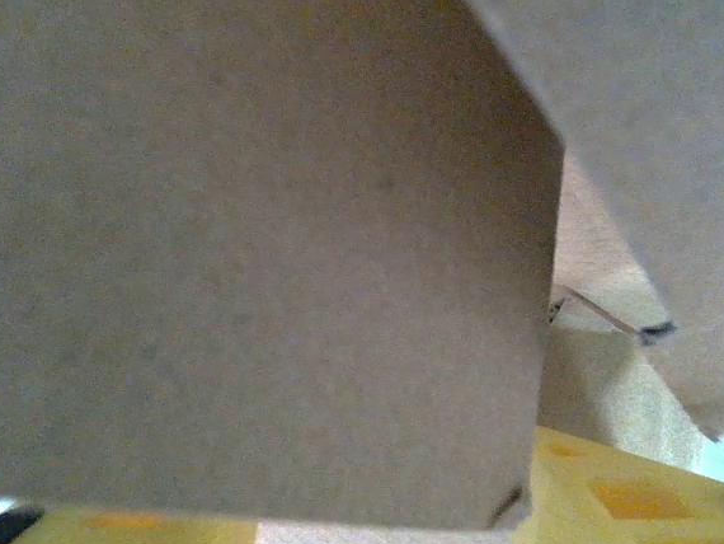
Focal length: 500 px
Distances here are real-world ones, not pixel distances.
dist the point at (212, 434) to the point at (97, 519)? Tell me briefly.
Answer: Estimated: 31 millimetres.
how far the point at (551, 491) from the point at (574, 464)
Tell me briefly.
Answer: Best guess: 7 millimetres.
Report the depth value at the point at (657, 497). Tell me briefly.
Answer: Looks like 68 millimetres.
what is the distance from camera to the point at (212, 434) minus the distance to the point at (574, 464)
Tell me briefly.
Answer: Around -29 millimetres, I think.
